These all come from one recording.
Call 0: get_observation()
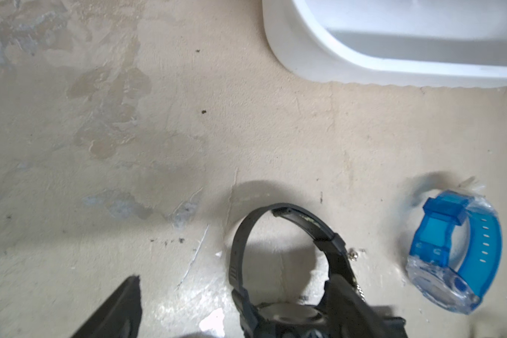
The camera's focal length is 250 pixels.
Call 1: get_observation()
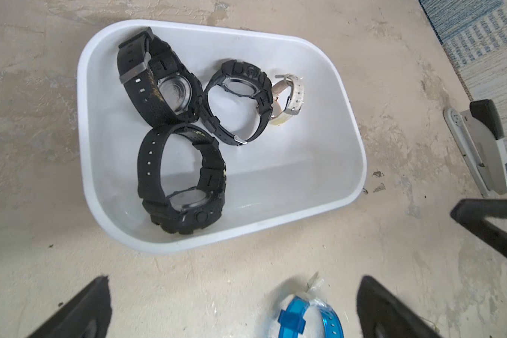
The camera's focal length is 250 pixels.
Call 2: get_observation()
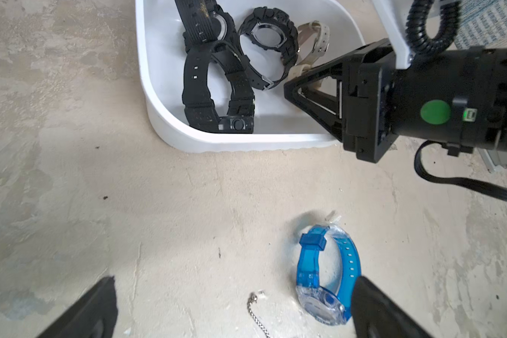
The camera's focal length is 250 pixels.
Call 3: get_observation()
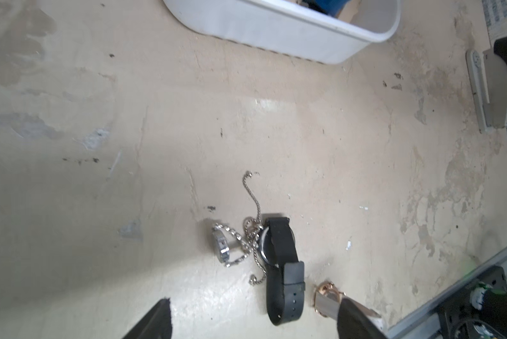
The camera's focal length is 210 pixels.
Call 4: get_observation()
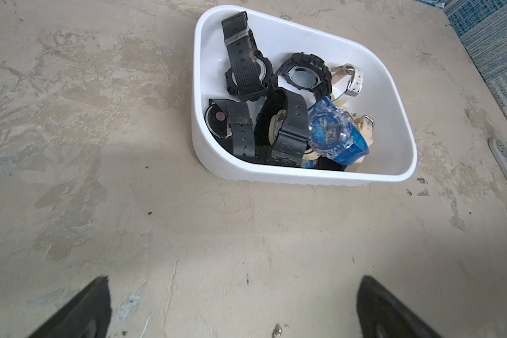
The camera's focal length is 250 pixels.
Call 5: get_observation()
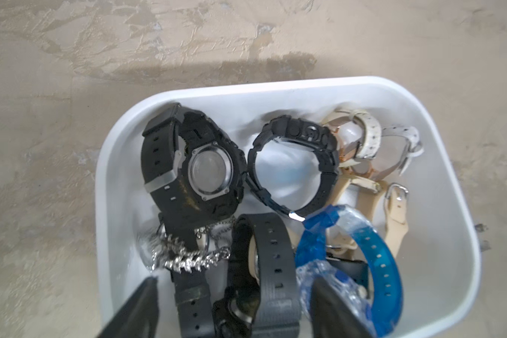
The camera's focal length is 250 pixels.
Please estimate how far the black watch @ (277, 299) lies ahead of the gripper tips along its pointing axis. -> 2.0 centimetres
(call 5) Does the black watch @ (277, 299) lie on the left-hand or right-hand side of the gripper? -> right
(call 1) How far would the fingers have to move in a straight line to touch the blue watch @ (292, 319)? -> 15.5 centimetres
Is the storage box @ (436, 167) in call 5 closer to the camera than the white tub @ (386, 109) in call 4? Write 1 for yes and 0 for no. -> 1
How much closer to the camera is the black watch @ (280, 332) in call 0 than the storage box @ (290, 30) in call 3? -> 5.3 centimetres
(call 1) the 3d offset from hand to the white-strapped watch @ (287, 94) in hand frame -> right 5.5 centimetres; up 1.4 centimetres; forward 19.2 centimetres
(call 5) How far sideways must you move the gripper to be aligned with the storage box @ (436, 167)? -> right 16.0 centimetres
